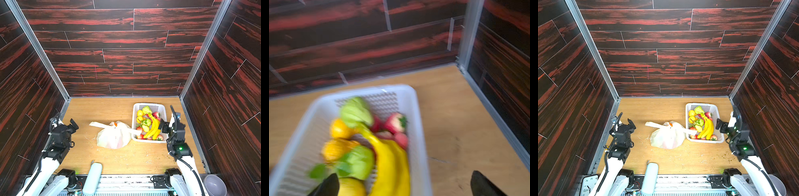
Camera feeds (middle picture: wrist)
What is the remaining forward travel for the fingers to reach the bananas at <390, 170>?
~9.9 centimeters

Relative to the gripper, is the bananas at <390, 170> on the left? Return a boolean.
true

